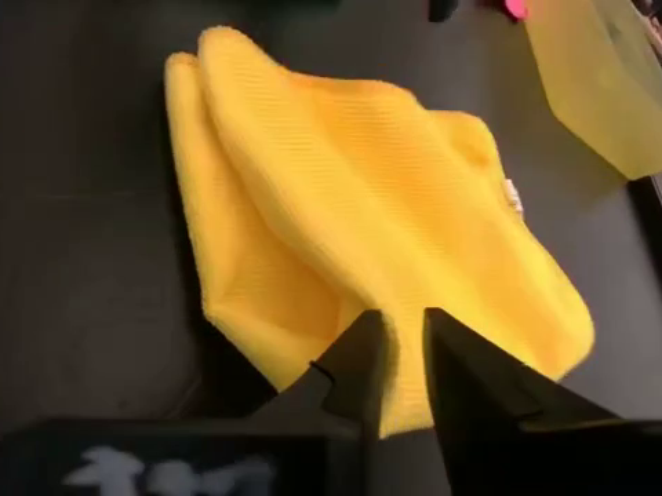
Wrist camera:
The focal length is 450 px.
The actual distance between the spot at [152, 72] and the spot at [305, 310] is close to 10.5 cm.
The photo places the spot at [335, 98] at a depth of 15.2 cm.
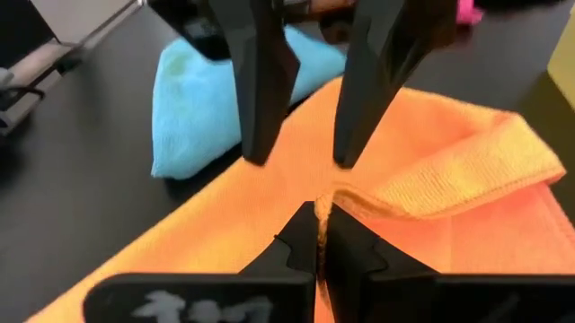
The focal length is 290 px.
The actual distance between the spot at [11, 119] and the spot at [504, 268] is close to 39.1 cm.
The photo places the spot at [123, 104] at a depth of 27.2 cm.
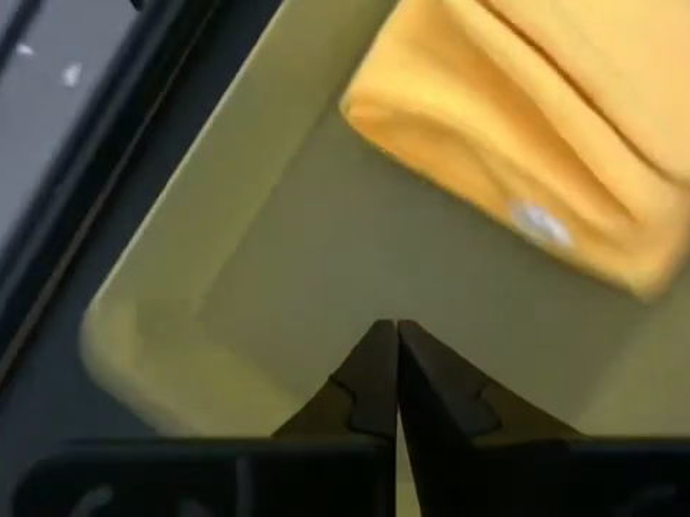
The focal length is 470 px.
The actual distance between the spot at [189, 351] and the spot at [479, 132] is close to 15.4 cm.
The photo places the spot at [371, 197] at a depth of 21.1 cm.
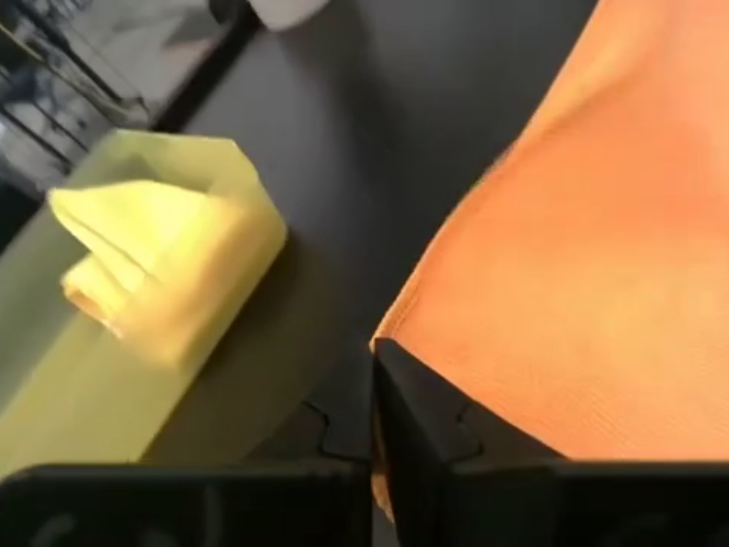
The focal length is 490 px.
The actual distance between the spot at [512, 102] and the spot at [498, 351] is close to 15.2 cm.
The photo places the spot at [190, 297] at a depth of 26.0 cm.
